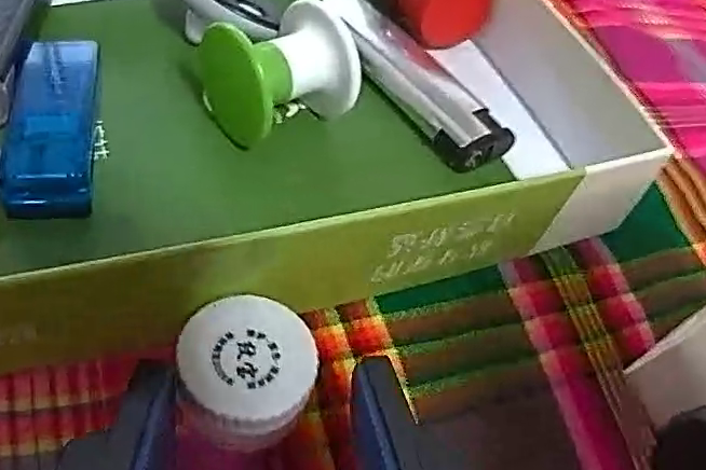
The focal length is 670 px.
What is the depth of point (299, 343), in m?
0.121
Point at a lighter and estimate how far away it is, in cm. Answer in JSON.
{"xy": [433, 92], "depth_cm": 18.7}
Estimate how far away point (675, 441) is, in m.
0.091
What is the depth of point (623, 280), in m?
0.165
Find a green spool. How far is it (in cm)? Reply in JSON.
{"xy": [271, 70], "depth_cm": 16.1}
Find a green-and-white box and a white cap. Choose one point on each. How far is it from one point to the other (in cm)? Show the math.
Green-and-white box: at (152, 272), depth ≈ 11.5 cm
White cap: at (249, 363), depth ≈ 11.9 cm
Gap across the image ≈ 2.4 cm
Depth gap = 11.9 − 11.5 = 0.4 cm
Straight-line distance = √(gap across the image² + depth gap²) = √(2.4² + 0.4²) = 2.4 cm
